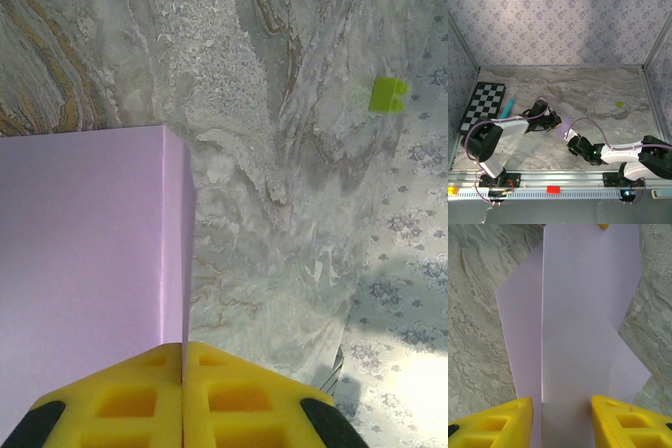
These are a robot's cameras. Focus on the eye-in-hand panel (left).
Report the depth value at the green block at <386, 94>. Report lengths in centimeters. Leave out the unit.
34.9

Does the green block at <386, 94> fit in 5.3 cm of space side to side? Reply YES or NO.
YES.

